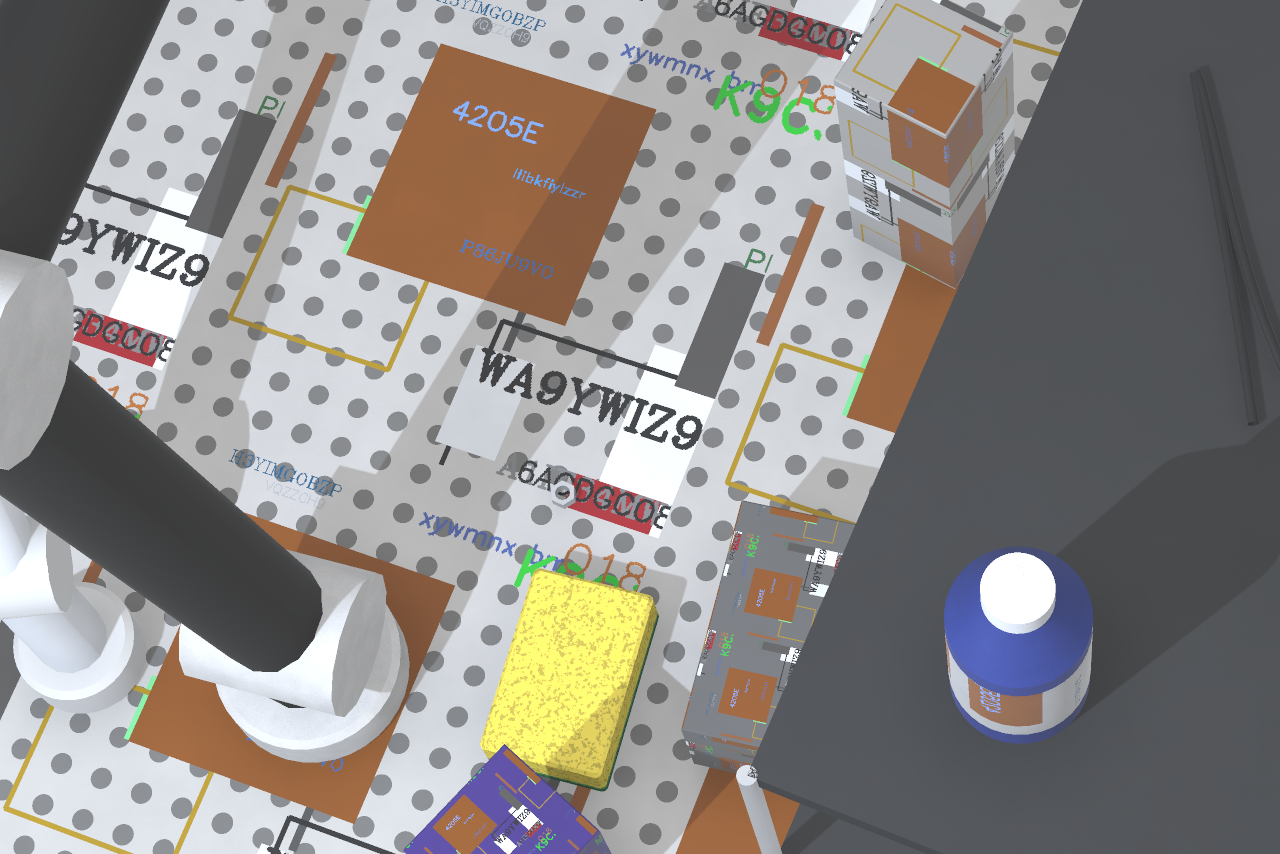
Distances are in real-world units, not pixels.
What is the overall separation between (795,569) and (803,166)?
0.907 feet

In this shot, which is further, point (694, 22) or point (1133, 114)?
point (694, 22)

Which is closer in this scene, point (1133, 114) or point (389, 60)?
point (1133, 114)

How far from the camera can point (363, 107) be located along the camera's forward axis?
6.406 feet

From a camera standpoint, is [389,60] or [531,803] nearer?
[531,803]

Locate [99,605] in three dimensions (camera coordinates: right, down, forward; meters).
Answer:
(-0.298, 0.098, 1.822)

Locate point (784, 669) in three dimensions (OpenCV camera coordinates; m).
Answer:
(0.075, 0.127, 1.729)

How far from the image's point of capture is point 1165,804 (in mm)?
1407

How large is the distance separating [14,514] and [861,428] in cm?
47.8

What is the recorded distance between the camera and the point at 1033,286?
149.7 centimetres

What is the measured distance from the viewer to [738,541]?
5.762ft

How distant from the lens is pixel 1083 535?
1.453 metres

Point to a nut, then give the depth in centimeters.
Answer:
(560,487), 184.9 centimeters

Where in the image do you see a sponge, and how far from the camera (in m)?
(571, 678), 1.780 m

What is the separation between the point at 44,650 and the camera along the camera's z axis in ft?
5.813

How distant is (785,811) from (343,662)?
9.96 inches

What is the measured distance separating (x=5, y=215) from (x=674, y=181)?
2.395 feet

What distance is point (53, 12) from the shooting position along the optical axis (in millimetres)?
1287

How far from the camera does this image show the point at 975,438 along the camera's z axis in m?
1.475
